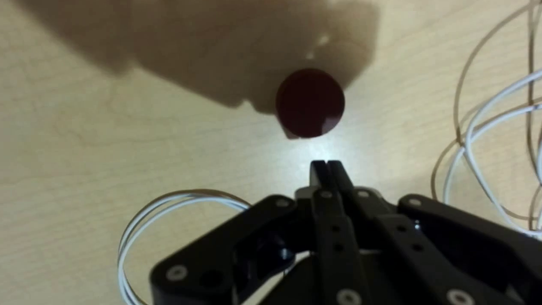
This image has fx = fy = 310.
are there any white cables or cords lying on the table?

yes, on both sides

Depth to point (x=189, y=25), please.

17.2 cm

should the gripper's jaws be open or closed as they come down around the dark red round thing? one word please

open

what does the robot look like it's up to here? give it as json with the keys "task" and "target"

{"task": "probably reaching for an object to pick it up", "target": "dark red round object"}

i need the depth for point (x=83, y=176)

20.7 cm

